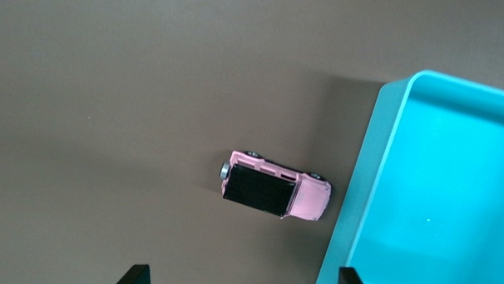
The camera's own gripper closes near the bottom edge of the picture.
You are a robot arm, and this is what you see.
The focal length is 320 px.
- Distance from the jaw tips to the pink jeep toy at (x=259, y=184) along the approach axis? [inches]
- The pink jeep toy at (x=259, y=184) is 7.1 in ahead.
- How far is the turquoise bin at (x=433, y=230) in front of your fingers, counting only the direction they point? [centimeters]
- 22.6 cm more.
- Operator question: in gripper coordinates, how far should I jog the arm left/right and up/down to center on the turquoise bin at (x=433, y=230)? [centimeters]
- In the end effector's frame, pointing the fingers straight at the turquoise bin at (x=433, y=230) calls for a shift of 21.9 cm to the right and 5.8 cm down.
